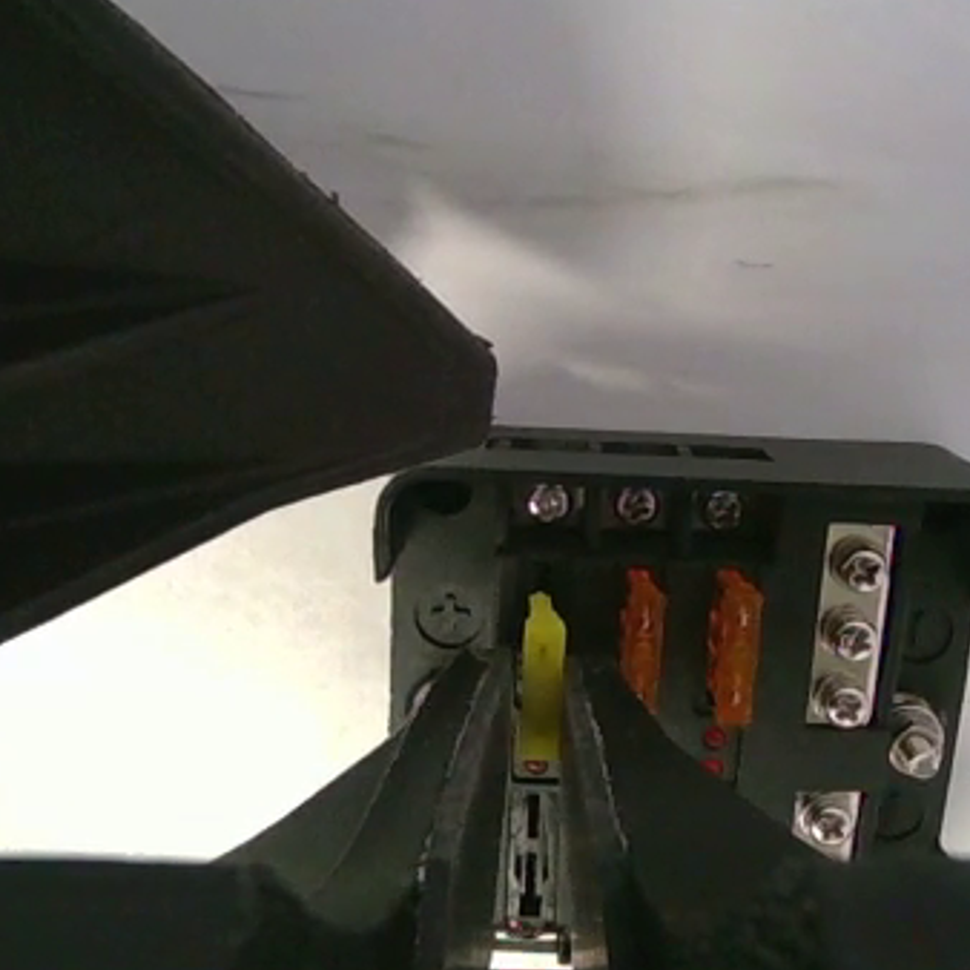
distance from fingertips to the yellow fuse near (540, 647) ... 9 millimeters
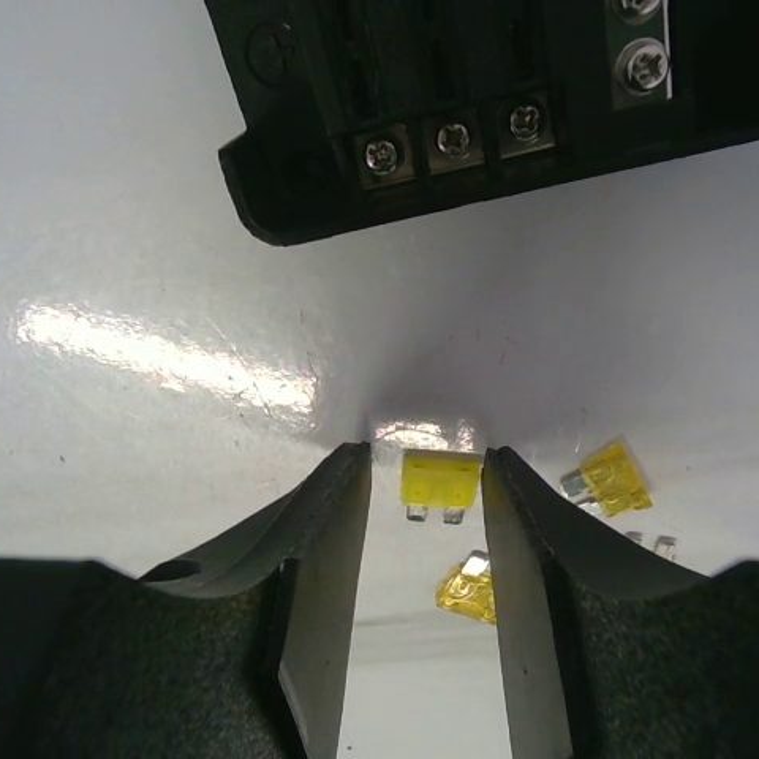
distance from fingertips to the yellow fuse near (611, 481) ... 50 millimeters
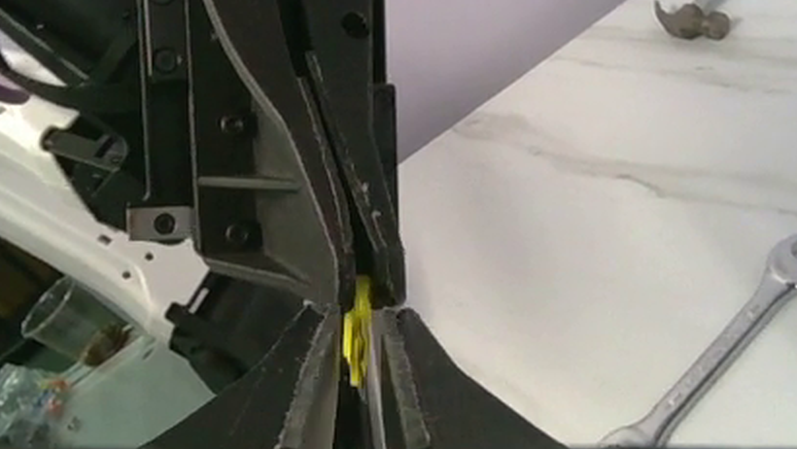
distance from fingertips to the yellow fuse near (356, 331) ... 4 millimeters
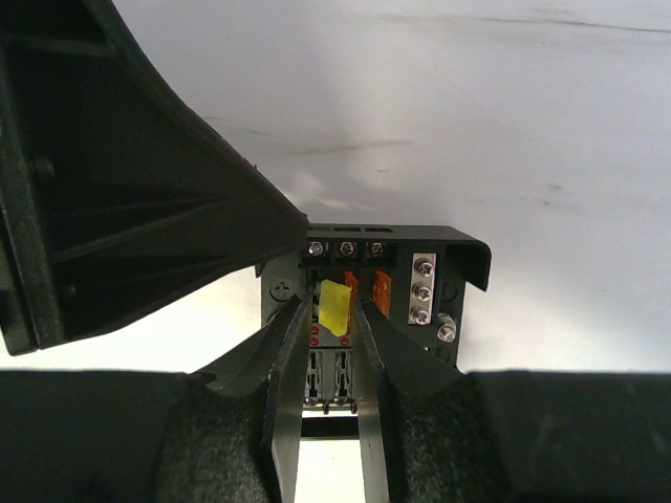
distance from fingertips to the yellow fuse near (333, 298) ... 9 millimeters
